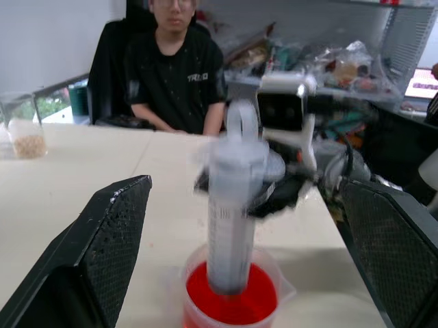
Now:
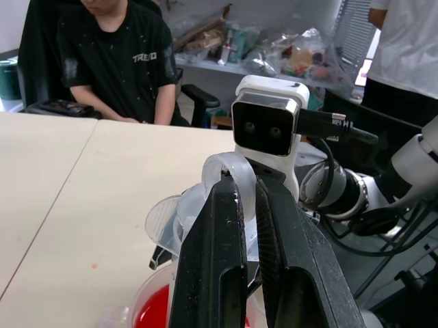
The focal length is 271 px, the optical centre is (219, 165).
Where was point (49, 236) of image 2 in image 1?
hidden
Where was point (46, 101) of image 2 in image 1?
[110, 116]
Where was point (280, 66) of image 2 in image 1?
[324, 80]
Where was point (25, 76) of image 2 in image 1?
[93, 96]
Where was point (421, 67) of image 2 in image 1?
out of view
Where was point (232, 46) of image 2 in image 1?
[275, 62]
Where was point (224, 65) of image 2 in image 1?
hidden
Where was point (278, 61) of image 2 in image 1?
[322, 74]
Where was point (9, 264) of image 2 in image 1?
hidden
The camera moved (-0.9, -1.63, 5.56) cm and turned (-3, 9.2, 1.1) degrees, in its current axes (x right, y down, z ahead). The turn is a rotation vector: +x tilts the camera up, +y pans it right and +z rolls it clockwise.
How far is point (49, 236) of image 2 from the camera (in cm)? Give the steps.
Match in image 1: hidden, so can't triangulate
Depth ≈ 33.3 cm
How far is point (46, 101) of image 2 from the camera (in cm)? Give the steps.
Match in image 1: (110, 116)
Lens distortion: small
Corrected for the turn = (110, 116) rotated by (3, -9.2, -1.1) degrees = (53, 99)
Parallax in x = 53 - 46 = 7 px, too small to triangulate
Depth ≈ 89.0 cm
